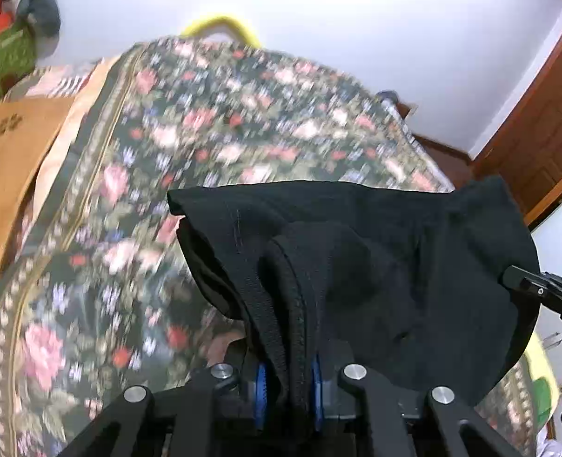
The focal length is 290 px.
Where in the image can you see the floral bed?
(112, 205)

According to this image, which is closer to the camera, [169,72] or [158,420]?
[158,420]

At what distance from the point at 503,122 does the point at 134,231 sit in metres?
2.583

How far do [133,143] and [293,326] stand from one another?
1.454 feet

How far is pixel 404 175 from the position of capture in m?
0.438

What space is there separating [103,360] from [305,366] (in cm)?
22.6

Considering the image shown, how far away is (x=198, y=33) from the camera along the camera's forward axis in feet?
3.625

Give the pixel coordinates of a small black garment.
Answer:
[382,266]

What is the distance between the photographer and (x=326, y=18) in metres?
1.150

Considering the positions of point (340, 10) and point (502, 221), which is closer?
point (502, 221)

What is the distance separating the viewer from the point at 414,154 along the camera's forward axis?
647 mm

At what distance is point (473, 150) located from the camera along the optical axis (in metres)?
2.044

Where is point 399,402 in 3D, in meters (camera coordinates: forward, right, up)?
(0.061, 0.031, -0.046)

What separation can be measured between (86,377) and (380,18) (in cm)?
172.9

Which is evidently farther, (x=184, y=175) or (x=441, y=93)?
(x=441, y=93)

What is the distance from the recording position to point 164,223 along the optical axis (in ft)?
1.080

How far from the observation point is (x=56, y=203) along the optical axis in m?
0.283

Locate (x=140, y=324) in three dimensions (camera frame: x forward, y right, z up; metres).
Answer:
(0.211, -0.120, -0.079)

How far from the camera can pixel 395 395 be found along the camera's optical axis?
6.1cm
